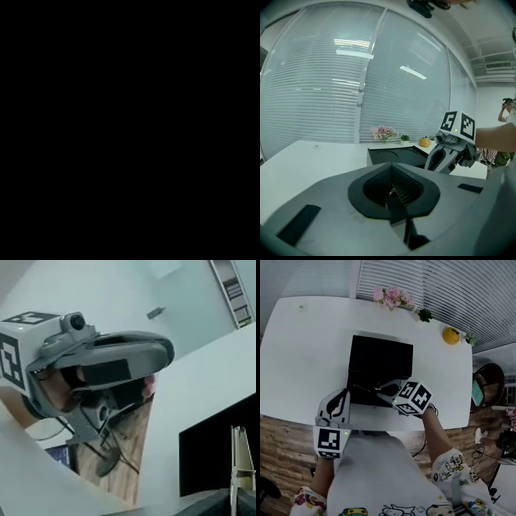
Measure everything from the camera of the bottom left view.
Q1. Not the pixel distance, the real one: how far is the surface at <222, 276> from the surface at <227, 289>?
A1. Approximately 0.18 meters.

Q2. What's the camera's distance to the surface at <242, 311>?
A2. Estimated at 1.90 meters.

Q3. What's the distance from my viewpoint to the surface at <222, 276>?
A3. Depth: 1.82 meters.

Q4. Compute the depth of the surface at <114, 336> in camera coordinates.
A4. The camera is 0.21 meters from the surface at <114, 336>.

